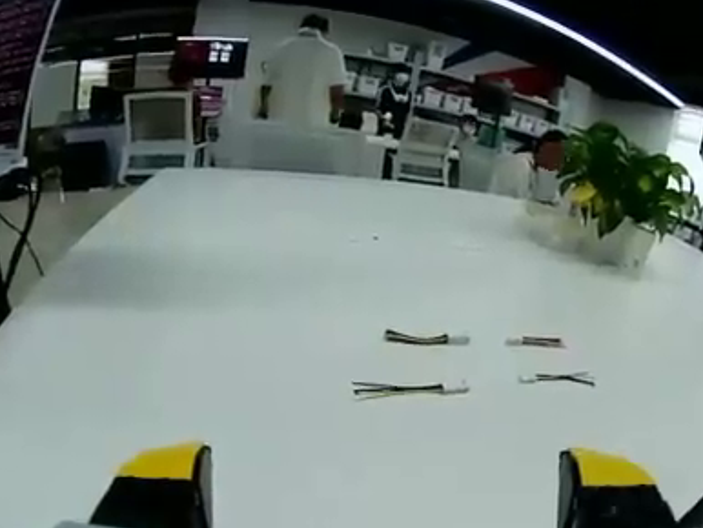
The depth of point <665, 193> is two feet.
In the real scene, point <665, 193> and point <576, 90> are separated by twenty-two feet, point to point.
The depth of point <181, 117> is seven feet.
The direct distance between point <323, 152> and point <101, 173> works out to eleven feet.
